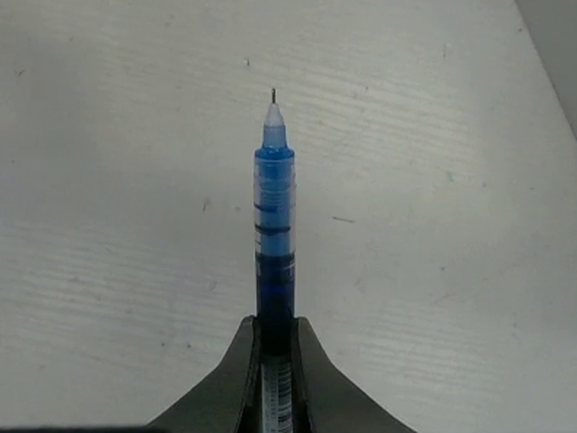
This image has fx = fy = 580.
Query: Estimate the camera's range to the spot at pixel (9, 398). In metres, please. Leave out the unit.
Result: 0.27
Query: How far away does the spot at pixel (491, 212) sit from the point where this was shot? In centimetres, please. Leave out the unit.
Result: 26
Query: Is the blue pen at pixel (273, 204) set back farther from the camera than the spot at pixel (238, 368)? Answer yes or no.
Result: Yes.
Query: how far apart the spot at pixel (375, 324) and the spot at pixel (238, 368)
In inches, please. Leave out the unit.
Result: 7
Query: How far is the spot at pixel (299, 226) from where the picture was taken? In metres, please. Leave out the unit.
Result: 0.26
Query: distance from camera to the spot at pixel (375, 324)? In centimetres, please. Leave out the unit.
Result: 27
